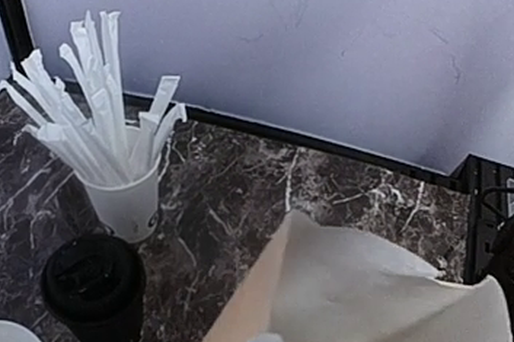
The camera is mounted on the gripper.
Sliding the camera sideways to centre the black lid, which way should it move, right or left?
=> left
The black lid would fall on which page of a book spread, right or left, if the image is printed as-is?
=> left
